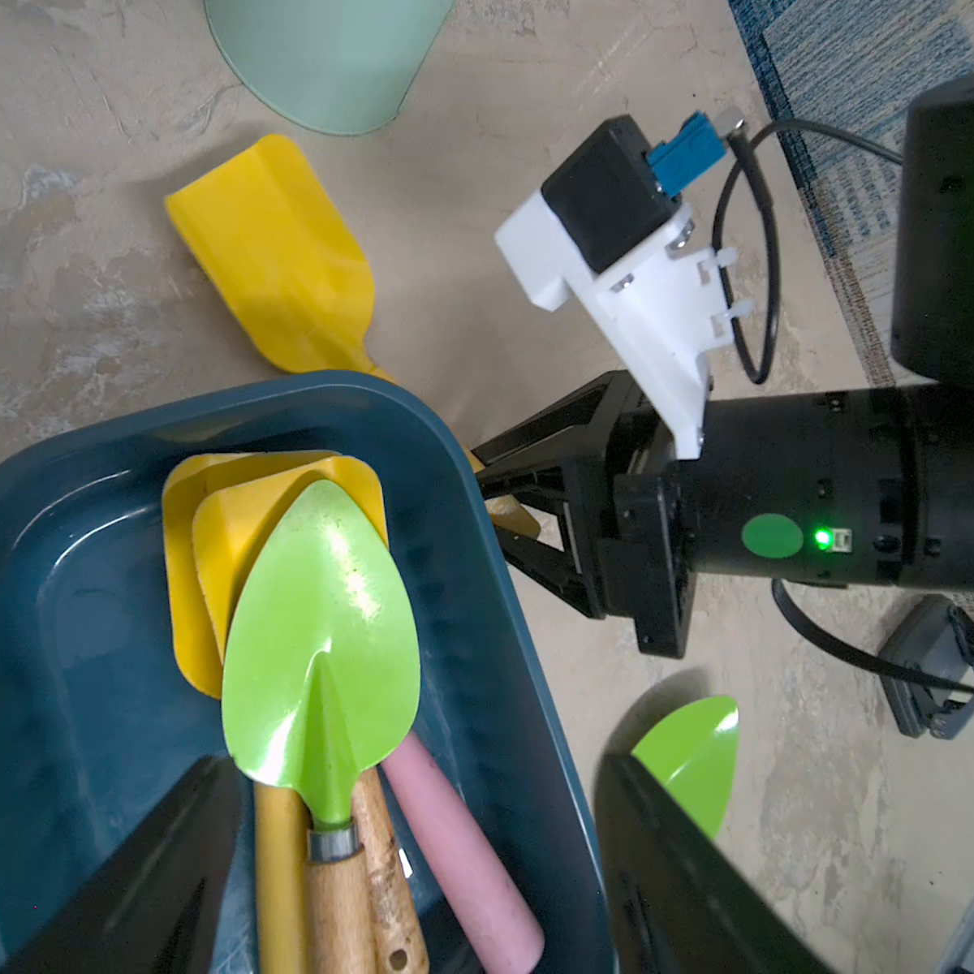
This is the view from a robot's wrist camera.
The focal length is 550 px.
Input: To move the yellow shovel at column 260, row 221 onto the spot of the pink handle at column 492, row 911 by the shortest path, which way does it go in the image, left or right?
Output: right
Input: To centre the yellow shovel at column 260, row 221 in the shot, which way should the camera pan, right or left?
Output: left
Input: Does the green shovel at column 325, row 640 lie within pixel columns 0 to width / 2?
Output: yes
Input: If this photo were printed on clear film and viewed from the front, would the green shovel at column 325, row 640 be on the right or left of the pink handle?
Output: left
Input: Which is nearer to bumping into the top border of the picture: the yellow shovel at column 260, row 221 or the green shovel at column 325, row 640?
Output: the yellow shovel
